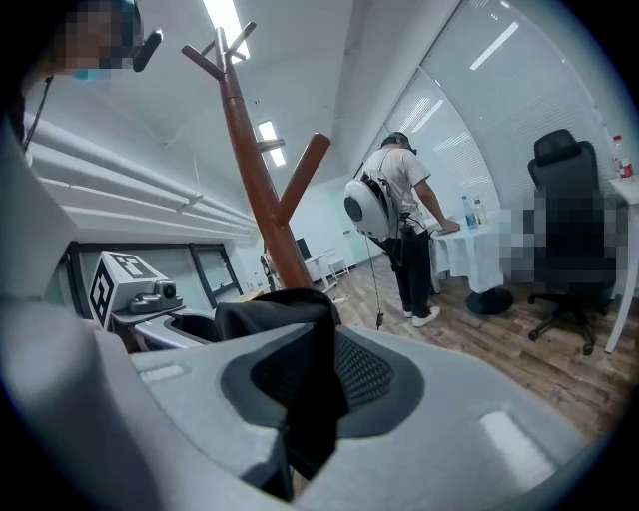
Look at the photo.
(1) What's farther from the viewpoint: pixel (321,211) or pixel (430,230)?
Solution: pixel (321,211)
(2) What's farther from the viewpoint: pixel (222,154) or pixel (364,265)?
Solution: pixel (364,265)
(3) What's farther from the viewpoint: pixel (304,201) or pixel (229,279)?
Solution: pixel (304,201)
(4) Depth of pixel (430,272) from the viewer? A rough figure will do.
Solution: 4 feet
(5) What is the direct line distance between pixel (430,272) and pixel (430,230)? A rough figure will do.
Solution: 2 feet
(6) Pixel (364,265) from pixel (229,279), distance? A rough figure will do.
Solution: 11 feet
